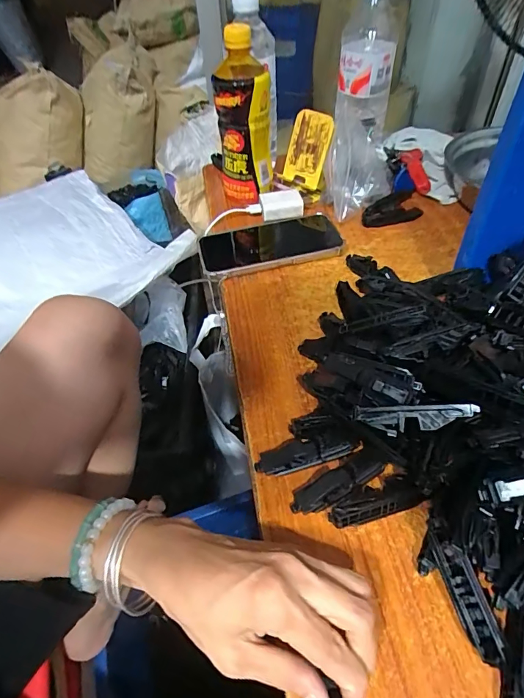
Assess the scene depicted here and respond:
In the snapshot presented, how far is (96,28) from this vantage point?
173.2 cm

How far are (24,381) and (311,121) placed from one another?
0.46 metres

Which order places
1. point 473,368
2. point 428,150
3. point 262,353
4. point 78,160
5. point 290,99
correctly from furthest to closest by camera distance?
point 290,99 > point 78,160 > point 428,150 > point 262,353 > point 473,368

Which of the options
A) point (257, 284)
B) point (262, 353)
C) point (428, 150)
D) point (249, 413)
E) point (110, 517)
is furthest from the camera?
point (428, 150)

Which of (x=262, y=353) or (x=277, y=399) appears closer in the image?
(x=277, y=399)

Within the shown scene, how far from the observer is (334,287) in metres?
0.45

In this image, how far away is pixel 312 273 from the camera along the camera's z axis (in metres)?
0.47

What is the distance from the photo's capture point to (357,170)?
0.55 meters

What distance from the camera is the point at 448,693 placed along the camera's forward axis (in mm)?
221

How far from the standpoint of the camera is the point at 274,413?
345 millimetres

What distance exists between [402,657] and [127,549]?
0.17 metres

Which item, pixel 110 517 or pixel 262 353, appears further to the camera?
pixel 262 353

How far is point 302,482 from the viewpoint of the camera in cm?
30.6

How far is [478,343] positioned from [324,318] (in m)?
0.14

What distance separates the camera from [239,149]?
0.52 meters

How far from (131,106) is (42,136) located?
27.2cm

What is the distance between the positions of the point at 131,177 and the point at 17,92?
1.592 feet

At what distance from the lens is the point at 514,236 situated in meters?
0.37

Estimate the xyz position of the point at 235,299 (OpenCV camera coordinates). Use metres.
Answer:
(-0.028, -0.053, 0.442)

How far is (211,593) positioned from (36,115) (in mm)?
1400

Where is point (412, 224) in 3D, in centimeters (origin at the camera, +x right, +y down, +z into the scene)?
(18.9, -15.7, 52.0)

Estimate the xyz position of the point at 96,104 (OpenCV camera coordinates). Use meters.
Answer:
(-0.506, -0.748, 1.262)

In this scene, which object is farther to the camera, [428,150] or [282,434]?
[428,150]
